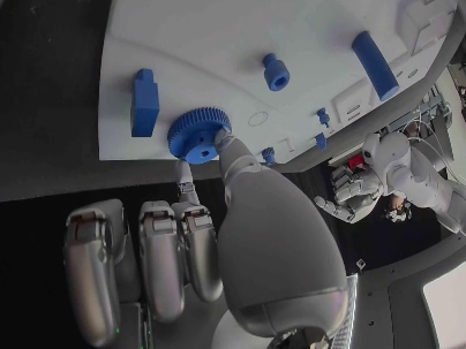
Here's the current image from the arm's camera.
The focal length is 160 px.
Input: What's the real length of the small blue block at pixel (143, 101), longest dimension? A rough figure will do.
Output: Physically, the small blue block at pixel (143, 101) is about 0.03 m in length.
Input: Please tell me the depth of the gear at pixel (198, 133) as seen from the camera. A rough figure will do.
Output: The gear at pixel (198, 133) lies at roughly 0.13 m from the camera.
